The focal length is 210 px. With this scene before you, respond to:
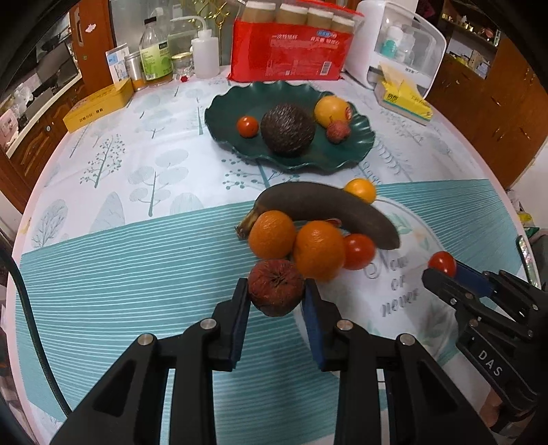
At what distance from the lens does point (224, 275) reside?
0.169 metres

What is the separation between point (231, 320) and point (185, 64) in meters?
0.556

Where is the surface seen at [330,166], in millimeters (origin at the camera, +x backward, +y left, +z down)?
(-219, -64, -73)

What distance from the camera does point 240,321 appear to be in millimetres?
83

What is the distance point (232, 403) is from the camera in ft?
0.388

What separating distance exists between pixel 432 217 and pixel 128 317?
1.185 ft

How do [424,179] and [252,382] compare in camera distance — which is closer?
[252,382]

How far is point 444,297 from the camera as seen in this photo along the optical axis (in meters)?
0.111

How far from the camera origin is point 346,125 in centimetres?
24.3

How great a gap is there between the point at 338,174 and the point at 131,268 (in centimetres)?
24.6

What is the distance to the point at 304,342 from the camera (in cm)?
14.7

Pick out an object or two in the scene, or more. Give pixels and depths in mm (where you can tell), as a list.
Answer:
- dark green wavy plate [356, 151]: 240 mm
- avocado [288, 130]: 198 mm
- white appliance [404, 45]
- yellow citrus [331, 109]: 246 mm
- wrinkled brown-red fruit [276, 287]: 104 mm
- browned banana [329, 209]: 178 mm

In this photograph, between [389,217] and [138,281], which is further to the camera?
[389,217]

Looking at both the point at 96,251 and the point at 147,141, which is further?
the point at 147,141

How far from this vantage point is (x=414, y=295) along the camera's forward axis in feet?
0.555

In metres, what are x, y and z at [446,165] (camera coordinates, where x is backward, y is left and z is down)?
(-0.294, -0.342, -0.131)

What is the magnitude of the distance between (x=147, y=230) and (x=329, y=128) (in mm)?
249

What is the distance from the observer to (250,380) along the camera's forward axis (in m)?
0.129
